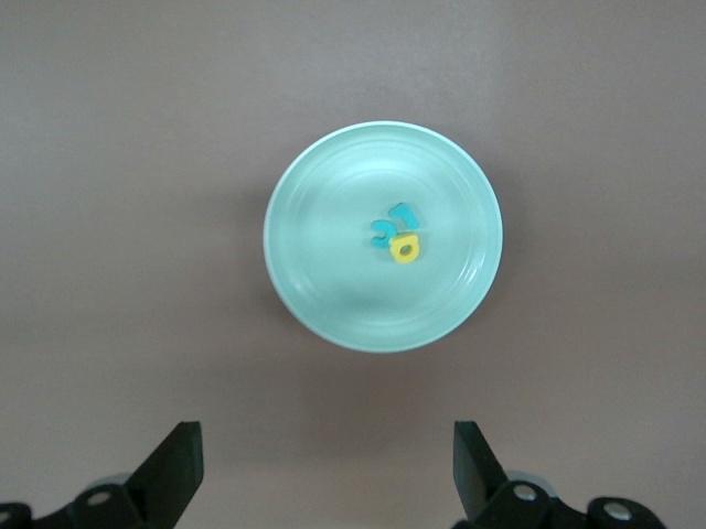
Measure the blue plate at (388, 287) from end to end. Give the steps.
True size ~ 19.7 cm
Endpoints: (264, 236), (501, 236)
Size in the image = 501 - 264 = 237 px
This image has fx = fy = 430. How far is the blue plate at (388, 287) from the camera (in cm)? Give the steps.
Depth = focal length * true size / size in the image = 430 * 19.7 / 237 = 35.7 cm
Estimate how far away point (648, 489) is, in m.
0.459
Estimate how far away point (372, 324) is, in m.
0.392
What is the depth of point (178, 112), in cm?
35.2
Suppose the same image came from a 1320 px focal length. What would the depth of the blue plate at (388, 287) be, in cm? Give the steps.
Depth = focal length * true size / size in the image = 1320 * 19.7 / 237 = 109.7 cm
